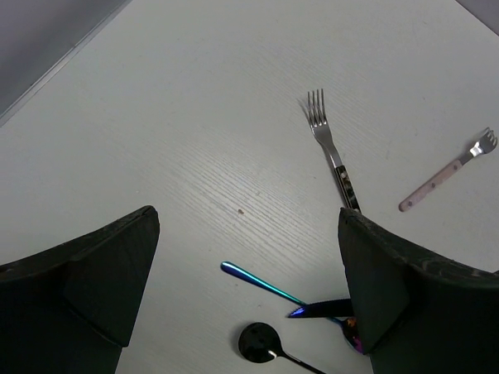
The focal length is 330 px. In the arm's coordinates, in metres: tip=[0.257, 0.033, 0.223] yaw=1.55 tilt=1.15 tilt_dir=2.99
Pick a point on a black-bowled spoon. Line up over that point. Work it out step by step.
Black-bowled spoon: at (260, 342)
Where the gripper would land: (197, 241)
Offset right in the picture ≈ 0.067 m
Offset up in the picture ≈ -0.103 m
Picture right, in the arm's axes = (cos(yaw), sin(yaw)) = (cos(1.55), sin(1.55)) = (0.021, 1.000)
Picture up, in the arm's axes = (-sin(yaw), cos(yaw)) = (-1.000, 0.021)
Move = offset right · picture right + offset up · picture up = 0.067 · (0.021, 1.000) + (-0.103) · (-1.000, 0.021) = (0.104, 0.065) m
New position = tip + move = (0.257, 0.033) + (0.104, 0.065) = (0.361, 0.098) m
Distance to move = √(0.104² + 0.065²) = 0.123 m
Lined up before moving (within 0.02 m)? 0.123 ≥ 0.02, so no
